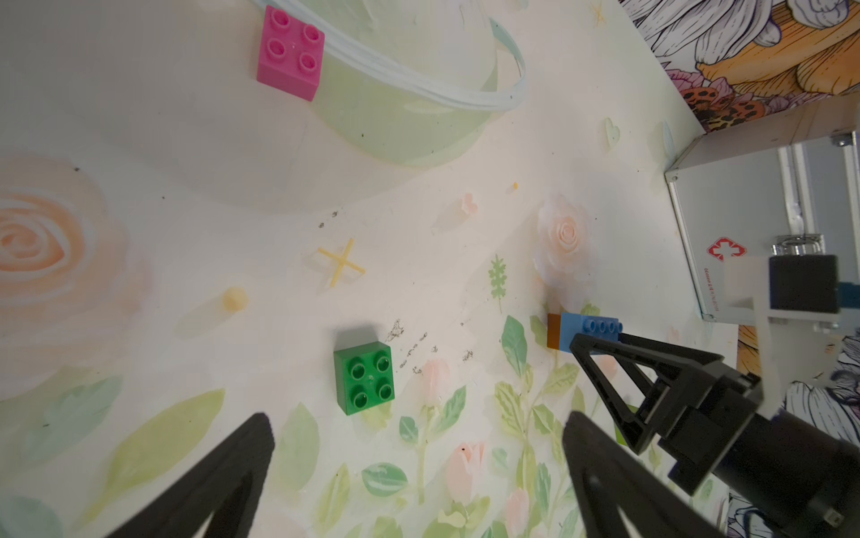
In OpenGL-style texture coordinates with v = 0 at the bottom of the image, which has the greater v, the dark green lego brick at (363, 363) or the pink brick at (294, 41)?
Answer:
The pink brick.
Which border of the image, left or right, is nearer to the pink brick at (294, 41)?
Answer:
Left.
